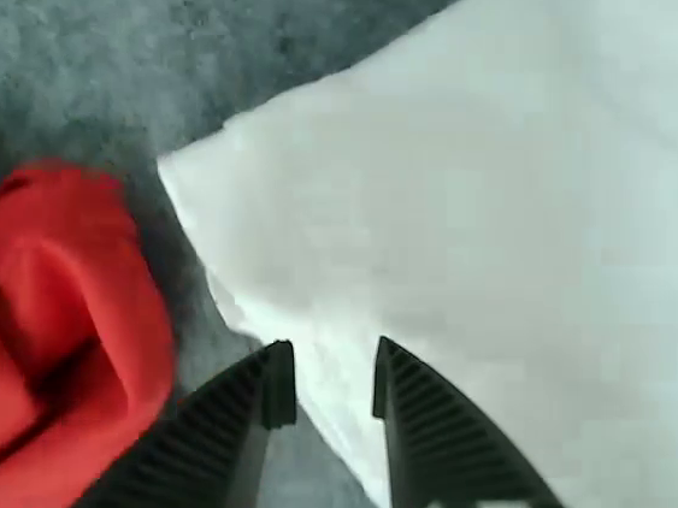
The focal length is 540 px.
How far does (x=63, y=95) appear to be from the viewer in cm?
15.9

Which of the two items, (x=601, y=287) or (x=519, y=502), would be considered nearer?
(x=519, y=502)

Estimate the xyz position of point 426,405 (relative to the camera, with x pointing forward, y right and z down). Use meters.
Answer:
(0.103, 0.017, 0.029)

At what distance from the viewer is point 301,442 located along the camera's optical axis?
17.8cm

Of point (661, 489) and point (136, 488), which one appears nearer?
point (136, 488)

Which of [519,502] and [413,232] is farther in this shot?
[413,232]

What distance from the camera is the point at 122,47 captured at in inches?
6.15

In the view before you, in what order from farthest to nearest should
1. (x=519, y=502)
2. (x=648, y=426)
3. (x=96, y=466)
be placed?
(x=648, y=426), (x=96, y=466), (x=519, y=502)

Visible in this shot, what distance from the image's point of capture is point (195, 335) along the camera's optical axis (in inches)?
6.73

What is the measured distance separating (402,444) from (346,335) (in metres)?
0.075

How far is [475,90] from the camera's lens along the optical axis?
0.157 metres

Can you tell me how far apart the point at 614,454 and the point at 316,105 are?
0.145 metres

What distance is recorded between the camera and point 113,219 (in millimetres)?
146

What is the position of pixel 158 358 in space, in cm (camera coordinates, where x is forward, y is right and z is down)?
(14.8, -5.0, 2.9)

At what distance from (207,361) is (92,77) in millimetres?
92

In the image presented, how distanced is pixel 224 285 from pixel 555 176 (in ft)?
0.336

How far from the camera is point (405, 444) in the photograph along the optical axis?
0.303 feet

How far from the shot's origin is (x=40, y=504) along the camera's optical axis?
0.138m

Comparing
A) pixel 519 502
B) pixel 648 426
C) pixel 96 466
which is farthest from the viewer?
pixel 648 426

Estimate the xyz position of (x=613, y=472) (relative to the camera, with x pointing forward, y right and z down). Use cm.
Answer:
(17.7, 8.9, 7.1)

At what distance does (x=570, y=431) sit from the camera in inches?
6.87

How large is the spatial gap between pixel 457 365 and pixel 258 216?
7.7cm

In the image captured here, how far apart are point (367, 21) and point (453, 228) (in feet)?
0.209
